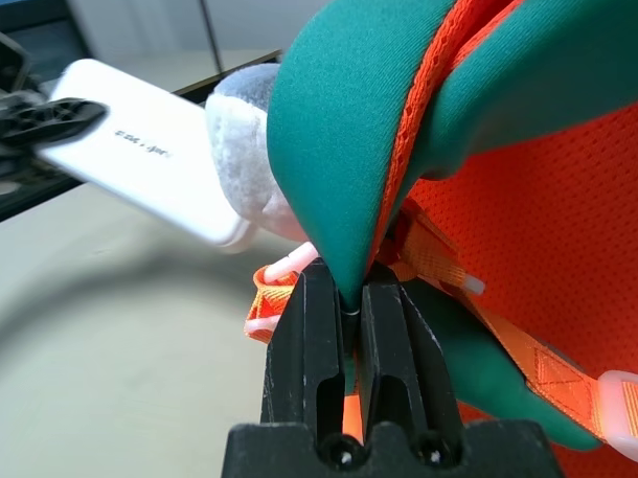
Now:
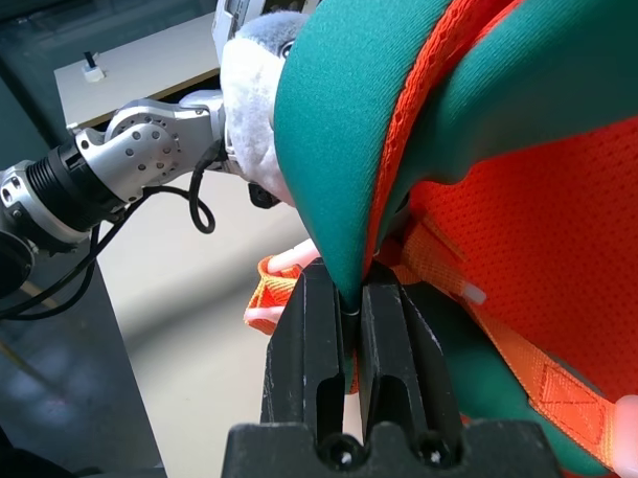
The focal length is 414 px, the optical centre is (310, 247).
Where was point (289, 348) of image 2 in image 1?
on the gripper
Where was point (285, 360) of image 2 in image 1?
on the gripper
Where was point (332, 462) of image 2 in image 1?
on the gripper
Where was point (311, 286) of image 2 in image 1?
on the gripper
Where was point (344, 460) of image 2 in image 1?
on the gripper
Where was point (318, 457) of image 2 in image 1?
on the gripper
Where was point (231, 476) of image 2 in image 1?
on the gripper
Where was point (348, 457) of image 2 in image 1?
on the gripper
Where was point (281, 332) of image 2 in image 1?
on the gripper
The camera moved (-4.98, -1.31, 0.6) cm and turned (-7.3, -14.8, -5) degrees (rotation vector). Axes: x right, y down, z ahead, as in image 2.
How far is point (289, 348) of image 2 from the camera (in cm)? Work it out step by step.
In image 1: it moves with the camera, so can't triangulate
Estimated depth ≈ 8.5 cm
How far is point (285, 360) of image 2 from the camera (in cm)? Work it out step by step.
In image 1: it moves with the camera, so can't triangulate
Estimated depth ≈ 8.2 cm
